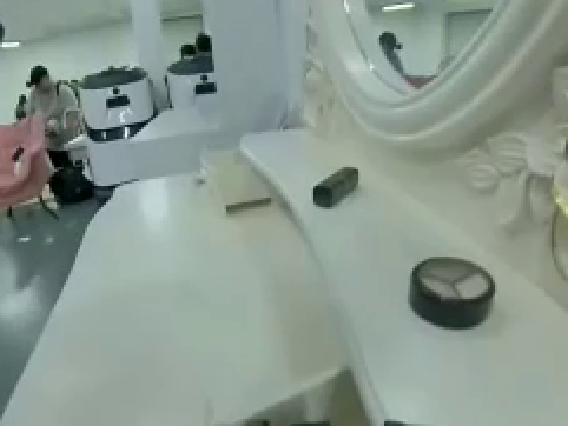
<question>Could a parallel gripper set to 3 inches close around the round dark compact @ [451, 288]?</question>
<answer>yes</answer>
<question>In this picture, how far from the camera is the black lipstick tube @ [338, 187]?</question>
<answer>approximately 13 inches</answer>
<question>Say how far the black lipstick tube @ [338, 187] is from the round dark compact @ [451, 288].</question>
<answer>approximately 7 inches</answer>
